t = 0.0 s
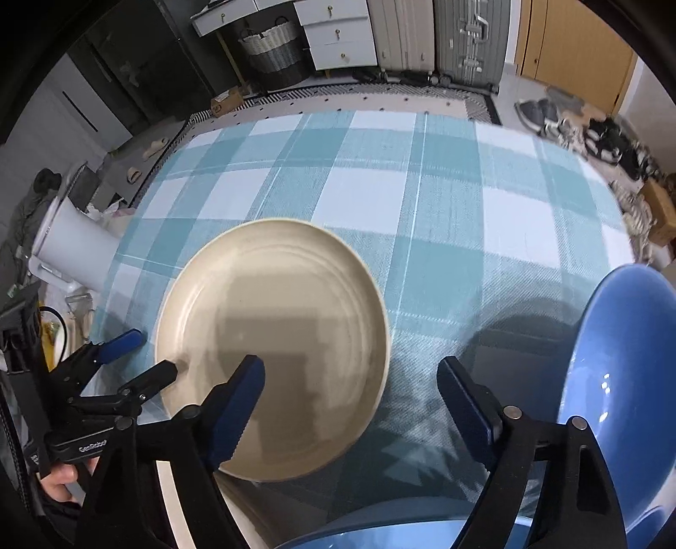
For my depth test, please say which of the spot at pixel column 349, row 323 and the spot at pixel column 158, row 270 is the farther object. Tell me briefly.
The more distant is the spot at pixel column 158, row 270.
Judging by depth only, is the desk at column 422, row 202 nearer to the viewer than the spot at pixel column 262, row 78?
Yep
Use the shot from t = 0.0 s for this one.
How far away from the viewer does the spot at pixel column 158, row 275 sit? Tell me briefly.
About 253 millimetres.
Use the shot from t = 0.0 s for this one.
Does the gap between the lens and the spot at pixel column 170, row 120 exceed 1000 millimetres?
Yep
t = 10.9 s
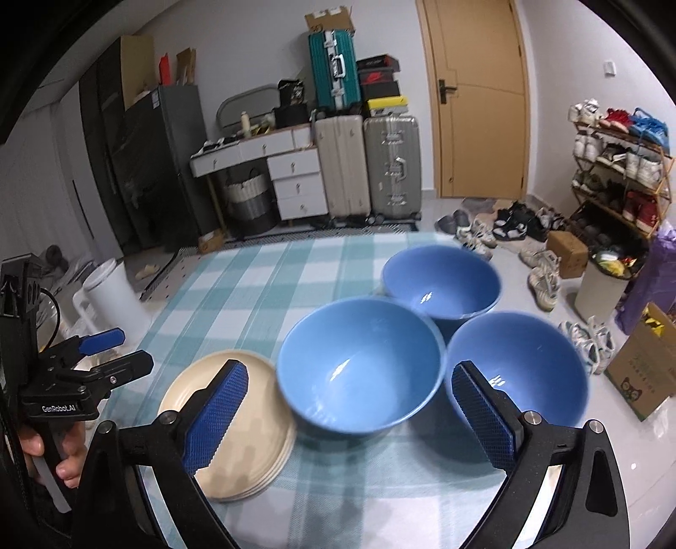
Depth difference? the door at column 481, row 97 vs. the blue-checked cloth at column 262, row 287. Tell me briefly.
Looks like 1144 millimetres.
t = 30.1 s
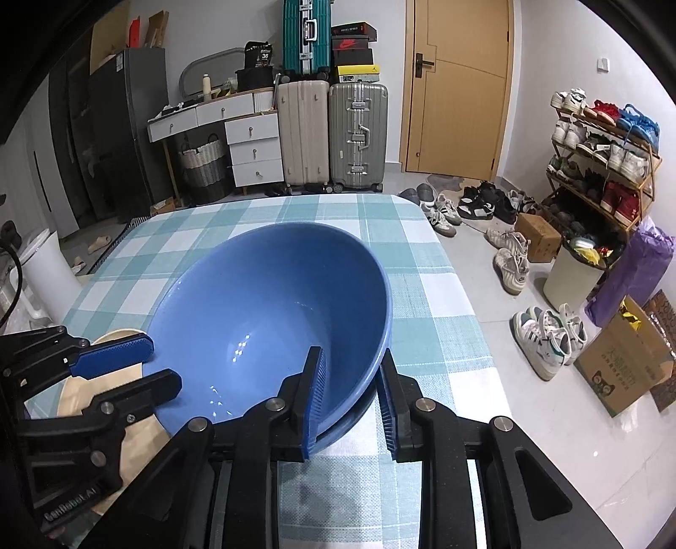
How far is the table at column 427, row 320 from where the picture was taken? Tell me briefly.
It's roughly 301 millimetres from the lens.
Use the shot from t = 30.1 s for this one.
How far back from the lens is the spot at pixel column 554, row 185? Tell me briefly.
Depth: 1410 millimetres.
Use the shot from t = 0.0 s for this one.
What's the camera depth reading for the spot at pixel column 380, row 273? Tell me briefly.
Roughly 206 millimetres from the viewpoint.
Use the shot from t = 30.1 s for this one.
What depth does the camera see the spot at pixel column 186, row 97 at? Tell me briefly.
It's about 1458 millimetres away.
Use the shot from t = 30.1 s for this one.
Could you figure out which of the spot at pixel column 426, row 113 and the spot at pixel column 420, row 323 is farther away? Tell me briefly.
The spot at pixel column 426, row 113 is further away.
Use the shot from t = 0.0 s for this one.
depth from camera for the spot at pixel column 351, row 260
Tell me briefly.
Approximately 187 millimetres.
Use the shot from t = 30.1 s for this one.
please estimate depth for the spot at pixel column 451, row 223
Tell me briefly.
Around 1472 millimetres.
